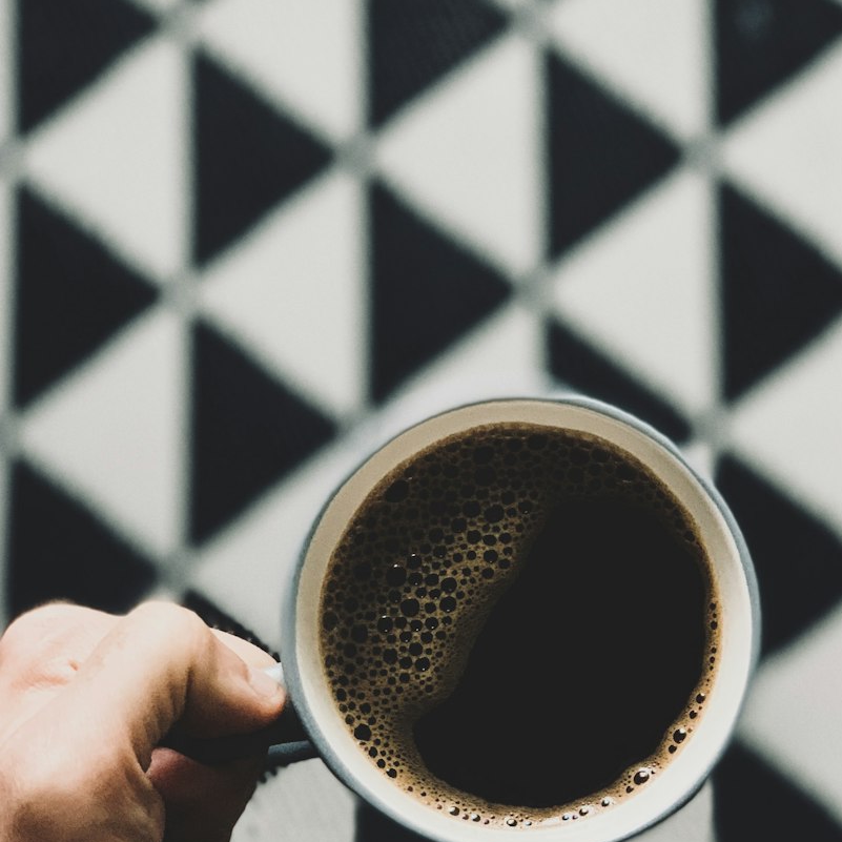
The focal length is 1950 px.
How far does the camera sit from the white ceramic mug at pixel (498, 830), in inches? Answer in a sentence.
The range from the camera to the white ceramic mug at pixel (498, 830) is 13.7 in.
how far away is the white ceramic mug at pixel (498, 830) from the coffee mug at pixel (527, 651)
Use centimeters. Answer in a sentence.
The straight-line distance between the coffee mug at pixel (527, 651) and the white ceramic mug at pixel (498, 830) is 4.0 cm.
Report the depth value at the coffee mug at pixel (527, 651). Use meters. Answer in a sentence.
The coffee mug at pixel (527, 651) lies at roughly 0.373 m from the camera.
